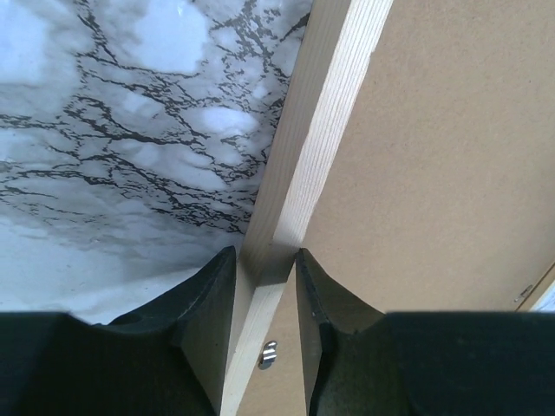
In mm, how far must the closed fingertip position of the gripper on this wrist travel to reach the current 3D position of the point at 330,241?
35

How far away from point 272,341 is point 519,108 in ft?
0.592

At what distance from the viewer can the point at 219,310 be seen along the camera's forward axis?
10.7cm

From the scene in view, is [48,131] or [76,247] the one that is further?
[76,247]

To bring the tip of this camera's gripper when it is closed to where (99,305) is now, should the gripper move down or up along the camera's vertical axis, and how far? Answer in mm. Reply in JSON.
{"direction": "down", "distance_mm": 19}

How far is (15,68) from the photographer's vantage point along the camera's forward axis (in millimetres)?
86

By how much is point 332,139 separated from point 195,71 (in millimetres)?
51

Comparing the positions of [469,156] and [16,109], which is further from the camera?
[469,156]

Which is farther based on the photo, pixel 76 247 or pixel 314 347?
pixel 76 247

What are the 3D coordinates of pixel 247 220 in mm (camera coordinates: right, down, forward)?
(-14, 4, 146)

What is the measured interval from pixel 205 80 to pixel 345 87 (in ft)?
0.150

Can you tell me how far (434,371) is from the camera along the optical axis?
31 millimetres

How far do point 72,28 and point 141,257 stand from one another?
0.080 m

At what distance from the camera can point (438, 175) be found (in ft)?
0.568

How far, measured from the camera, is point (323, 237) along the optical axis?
161 millimetres

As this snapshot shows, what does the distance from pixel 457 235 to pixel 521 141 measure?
0.211 feet

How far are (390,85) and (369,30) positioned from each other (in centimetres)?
3.0

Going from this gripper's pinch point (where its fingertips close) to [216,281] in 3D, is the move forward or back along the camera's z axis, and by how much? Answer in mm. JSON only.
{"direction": "back", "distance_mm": 45}

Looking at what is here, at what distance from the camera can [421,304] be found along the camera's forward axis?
0.801 ft

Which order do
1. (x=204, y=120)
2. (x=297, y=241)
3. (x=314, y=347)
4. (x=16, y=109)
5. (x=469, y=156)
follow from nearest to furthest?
(x=314, y=347)
(x=16, y=109)
(x=204, y=120)
(x=297, y=241)
(x=469, y=156)

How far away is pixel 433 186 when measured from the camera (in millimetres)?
176

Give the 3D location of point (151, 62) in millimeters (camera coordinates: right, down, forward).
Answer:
(-38, -44, 98)

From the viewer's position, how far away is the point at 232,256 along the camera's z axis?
0.452 ft

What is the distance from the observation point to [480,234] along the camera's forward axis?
22.8 cm

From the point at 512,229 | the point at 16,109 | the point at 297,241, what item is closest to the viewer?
the point at 16,109

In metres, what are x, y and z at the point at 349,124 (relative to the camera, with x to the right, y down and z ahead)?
(0.027, -0.034, 0.132)

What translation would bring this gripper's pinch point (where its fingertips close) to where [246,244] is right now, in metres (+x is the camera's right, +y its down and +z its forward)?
(-0.008, -0.005, -0.002)
